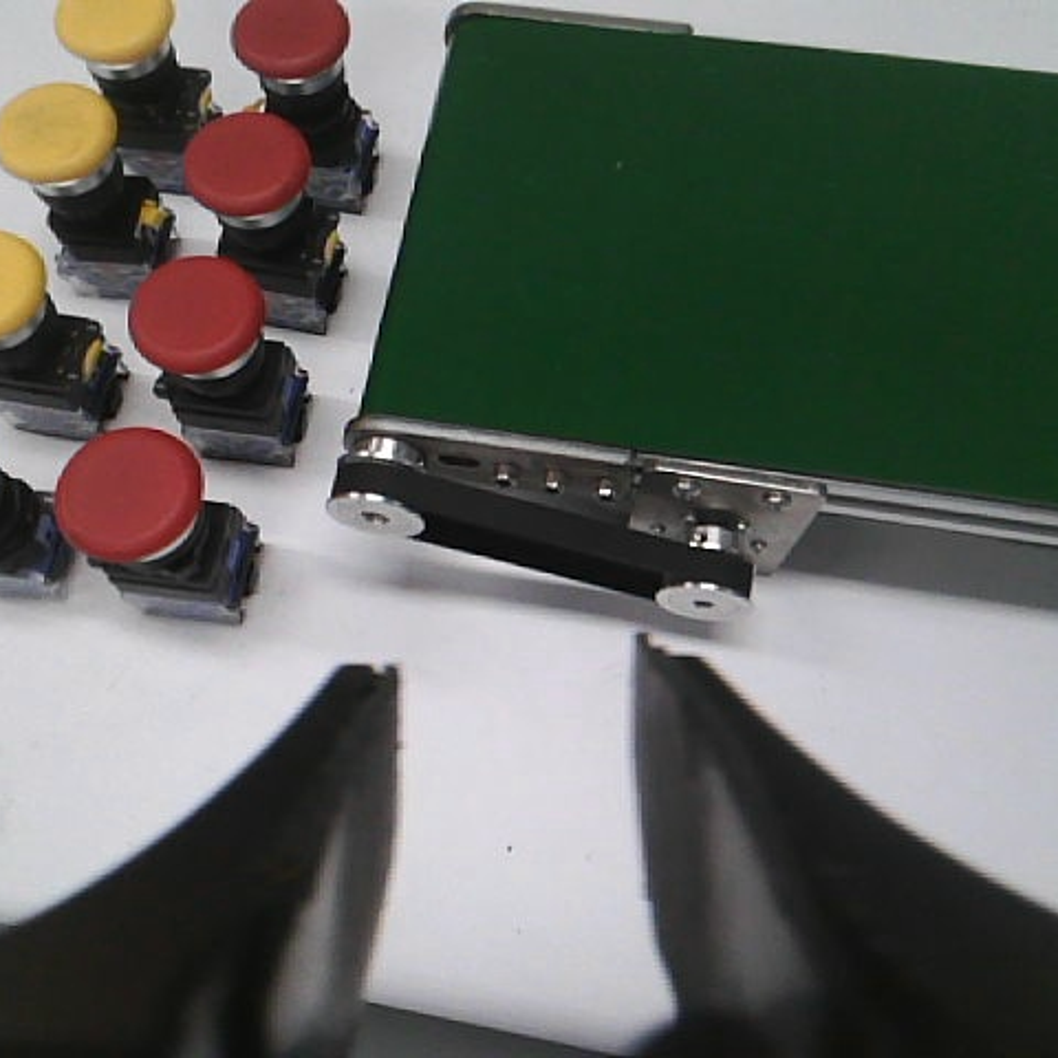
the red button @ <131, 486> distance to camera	11in
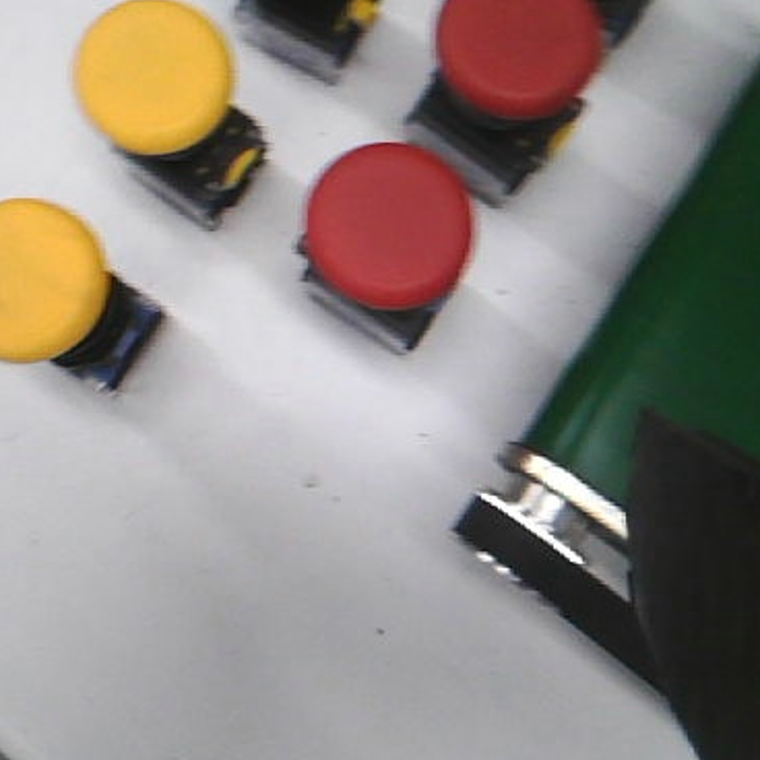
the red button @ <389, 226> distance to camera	9in
